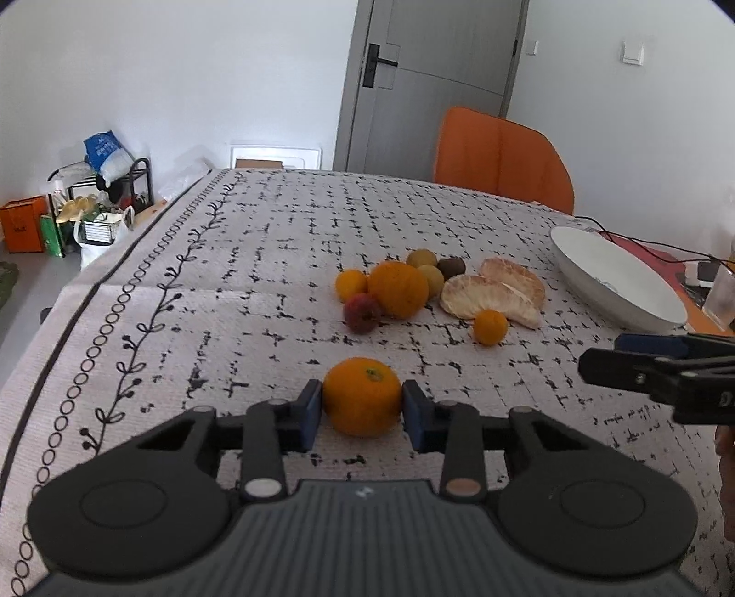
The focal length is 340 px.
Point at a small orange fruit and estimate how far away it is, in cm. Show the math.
Position in the image: (490, 326)
Edges: (491, 309), (491, 346)
Apparent size = 346 - 309 = 37 px
Actual size: about 2.5 cm
Depth = focal length * actual size / apparent size = 340 * 2.5 / 37 = 23.0 cm
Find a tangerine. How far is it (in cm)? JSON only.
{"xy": [363, 397], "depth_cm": 13.6}
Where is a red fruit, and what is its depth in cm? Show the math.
Position in the image: (363, 312)
Edges: (349, 298), (374, 328)
Apparent size = sqrt((374 - 349)^2 + (328 - 298)^2) = 39 px
Actual size: about 2.4 cm
Depth = focal length * actual size / apparent size = 340 * 2.4 / 39 = 20.9 cm
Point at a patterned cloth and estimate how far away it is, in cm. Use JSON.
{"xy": [230, 293], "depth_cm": 22.3}
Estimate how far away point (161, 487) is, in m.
0.052
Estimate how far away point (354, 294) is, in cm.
21.7
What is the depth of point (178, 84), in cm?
123.8
